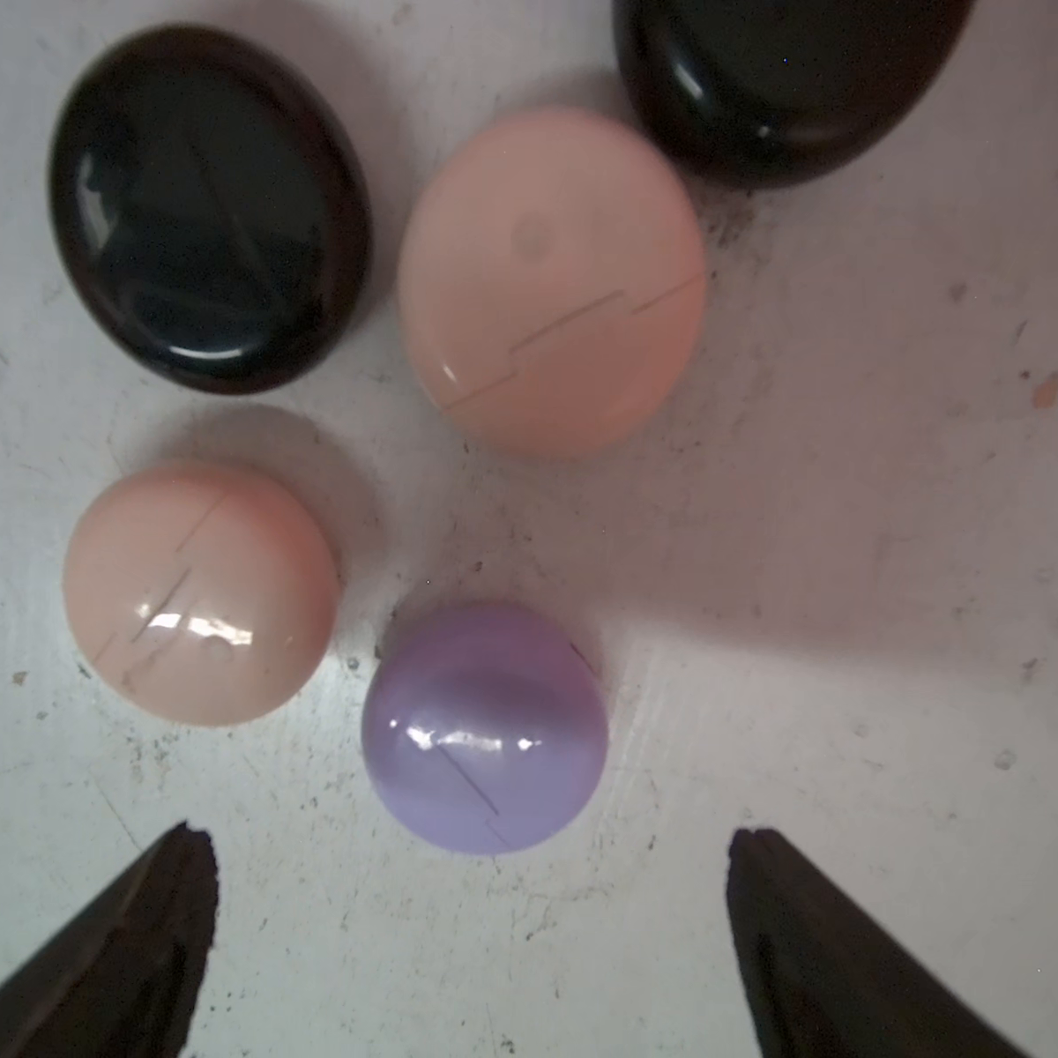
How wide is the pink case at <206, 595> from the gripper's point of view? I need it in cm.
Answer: 4.8 cm
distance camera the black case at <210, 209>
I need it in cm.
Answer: 9.0 cm
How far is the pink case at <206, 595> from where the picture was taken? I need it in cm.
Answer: 10.5 cm
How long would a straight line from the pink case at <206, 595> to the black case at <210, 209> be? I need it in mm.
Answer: 59 mm
